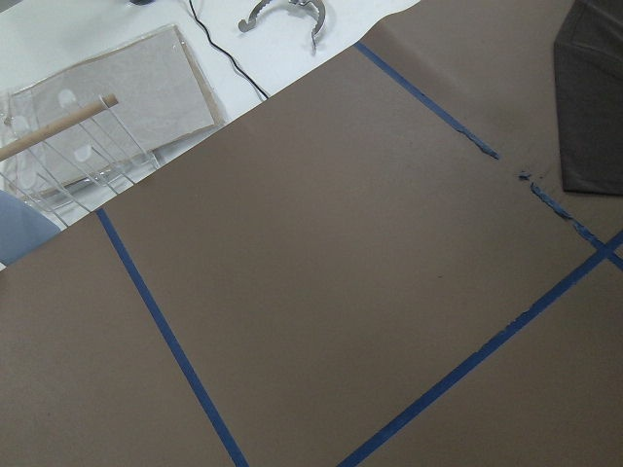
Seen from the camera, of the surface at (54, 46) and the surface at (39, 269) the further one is the surface at (54, 46).
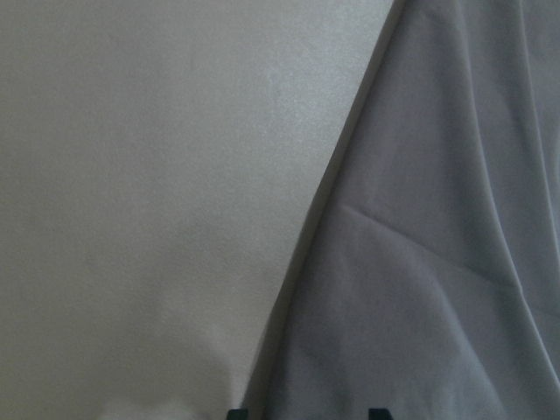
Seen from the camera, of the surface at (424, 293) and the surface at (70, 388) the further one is the surface at (424, 293).
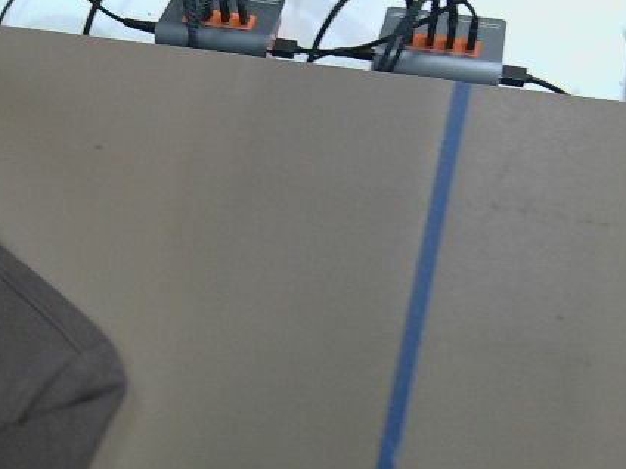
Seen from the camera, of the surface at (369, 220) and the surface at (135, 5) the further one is the surface at (135, 5).
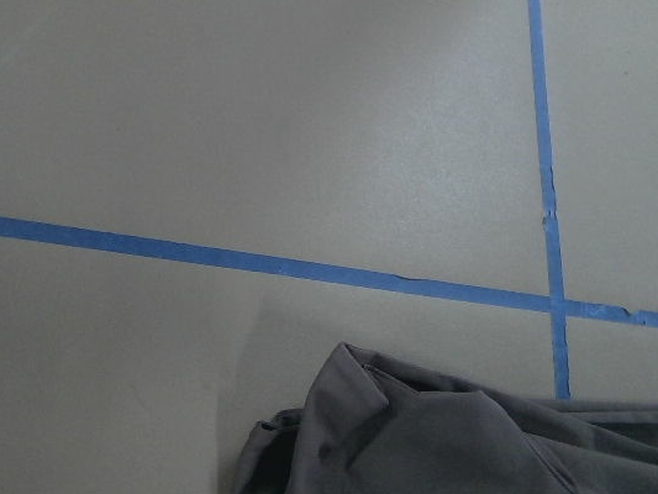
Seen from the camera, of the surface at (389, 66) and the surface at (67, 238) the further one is the surface at (389, 66).
